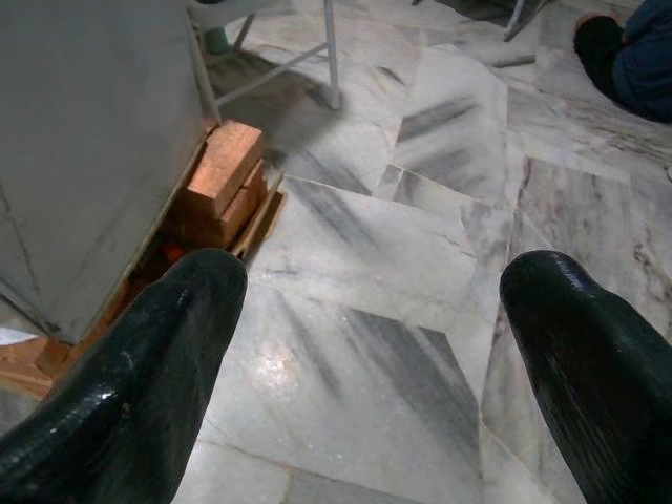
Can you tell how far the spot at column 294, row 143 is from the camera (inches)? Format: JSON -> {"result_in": 45.7}
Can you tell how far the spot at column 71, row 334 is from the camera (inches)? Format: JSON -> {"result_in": 21.6}
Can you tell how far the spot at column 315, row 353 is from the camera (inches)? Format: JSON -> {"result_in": 33.1}
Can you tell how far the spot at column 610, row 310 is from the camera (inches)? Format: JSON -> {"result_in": 2.9}
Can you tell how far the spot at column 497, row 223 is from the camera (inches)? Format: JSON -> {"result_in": 42.8}
